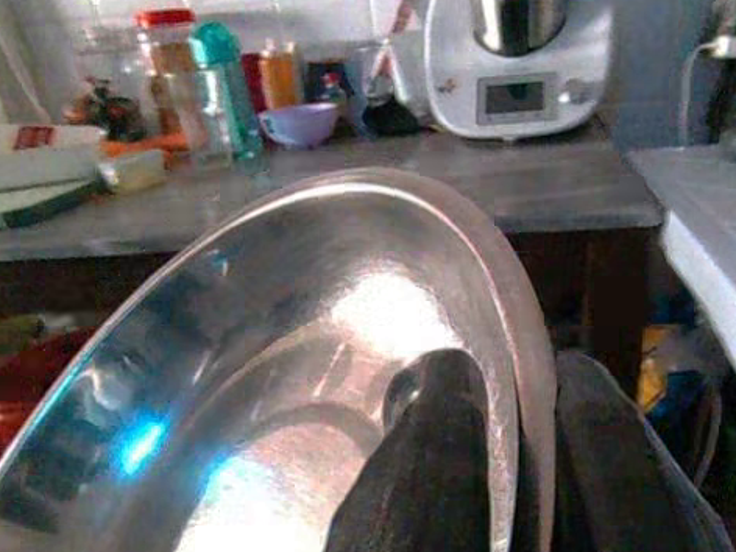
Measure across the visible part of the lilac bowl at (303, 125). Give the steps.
Actual size ≈ 12.0 cm
Opposite edges: (262, 125), (334, 125)
Apparent size = 334 - 262 = 72 px
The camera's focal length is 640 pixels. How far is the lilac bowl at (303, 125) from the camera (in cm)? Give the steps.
Depth = focal length * actual size / apparent size = 640 * 12.0 / 72 = 106.7 cm
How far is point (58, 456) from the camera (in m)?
0.18
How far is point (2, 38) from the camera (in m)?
1.18
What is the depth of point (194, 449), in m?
0.18
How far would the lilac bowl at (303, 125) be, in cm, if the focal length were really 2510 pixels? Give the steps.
Depth = focal length * actual size / apparent size = 2510 * 12.0 / 72 = 418.3 cm
